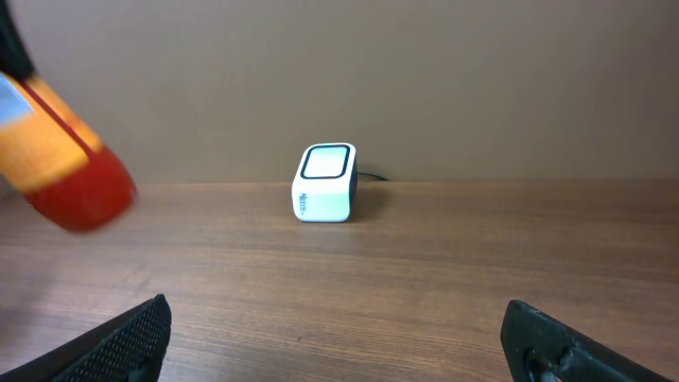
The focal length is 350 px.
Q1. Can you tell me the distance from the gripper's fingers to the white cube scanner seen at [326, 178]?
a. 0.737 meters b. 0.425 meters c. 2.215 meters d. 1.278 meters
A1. b

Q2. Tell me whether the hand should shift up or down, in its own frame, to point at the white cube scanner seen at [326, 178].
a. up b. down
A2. b

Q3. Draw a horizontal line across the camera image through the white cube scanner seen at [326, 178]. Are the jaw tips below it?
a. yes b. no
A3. a

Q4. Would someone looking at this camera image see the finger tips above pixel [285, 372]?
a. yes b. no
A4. a

